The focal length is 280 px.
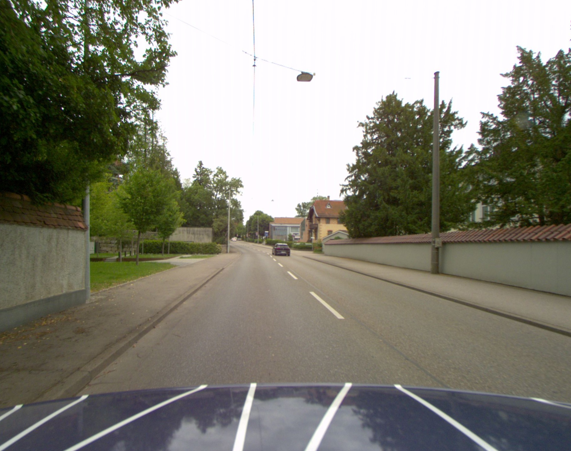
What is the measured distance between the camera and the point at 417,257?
15.7 metres

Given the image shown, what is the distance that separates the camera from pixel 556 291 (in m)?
8.67

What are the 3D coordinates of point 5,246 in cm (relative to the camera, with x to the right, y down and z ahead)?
(-434, 31, 387)

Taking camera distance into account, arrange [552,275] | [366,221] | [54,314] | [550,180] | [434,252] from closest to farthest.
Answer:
1. [54,314]
2. [552,275]
3. [550,180]
4. [434,252]
5. [366,221]

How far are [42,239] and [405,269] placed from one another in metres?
16.6

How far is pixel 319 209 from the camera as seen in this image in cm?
6598

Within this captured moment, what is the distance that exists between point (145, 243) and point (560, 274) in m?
33.2

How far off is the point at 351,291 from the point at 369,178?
1626 centimetres

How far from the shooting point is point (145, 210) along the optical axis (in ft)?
49.9

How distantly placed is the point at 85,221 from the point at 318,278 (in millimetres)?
9537

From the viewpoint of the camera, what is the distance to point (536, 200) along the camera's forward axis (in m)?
10.0

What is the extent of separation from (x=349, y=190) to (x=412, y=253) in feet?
40.8

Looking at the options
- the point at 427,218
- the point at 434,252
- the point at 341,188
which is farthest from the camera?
the point at 341,188

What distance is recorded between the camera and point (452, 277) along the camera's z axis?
12.8m

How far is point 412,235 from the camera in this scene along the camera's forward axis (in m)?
20.4

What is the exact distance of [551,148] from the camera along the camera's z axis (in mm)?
11190

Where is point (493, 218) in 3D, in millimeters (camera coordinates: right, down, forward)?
(7801, -224, 11720)

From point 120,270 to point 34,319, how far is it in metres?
10.2

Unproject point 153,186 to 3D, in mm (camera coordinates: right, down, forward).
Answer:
(-7709, -2264, 15704)

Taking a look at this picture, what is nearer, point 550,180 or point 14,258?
point 14,258

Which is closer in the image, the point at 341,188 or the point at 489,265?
the point at 489,265

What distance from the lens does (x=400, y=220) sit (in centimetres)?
2135

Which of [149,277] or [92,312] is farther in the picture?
[149,277]
